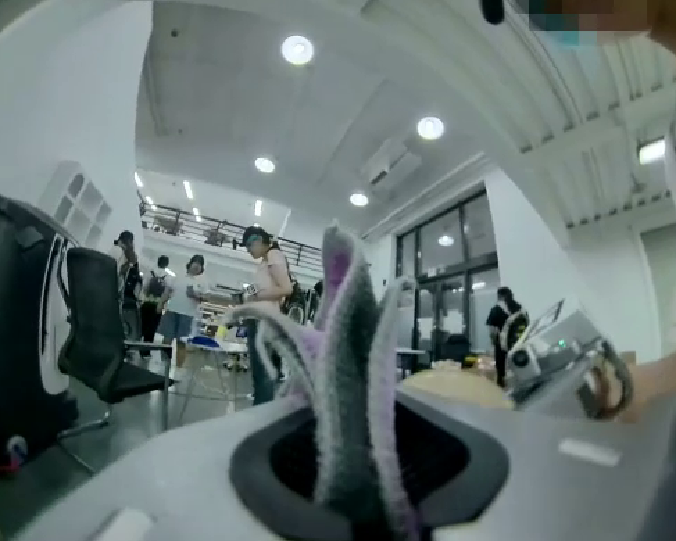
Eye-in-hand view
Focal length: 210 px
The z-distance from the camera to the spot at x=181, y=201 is 6.8 m.
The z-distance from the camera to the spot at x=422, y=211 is 5.4 m.
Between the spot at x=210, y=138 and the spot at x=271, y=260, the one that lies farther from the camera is the spot at x=210, y=138.
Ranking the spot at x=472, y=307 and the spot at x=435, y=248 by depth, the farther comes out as the spot at x=435, y=248.
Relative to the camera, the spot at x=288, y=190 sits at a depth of 6.6 m.
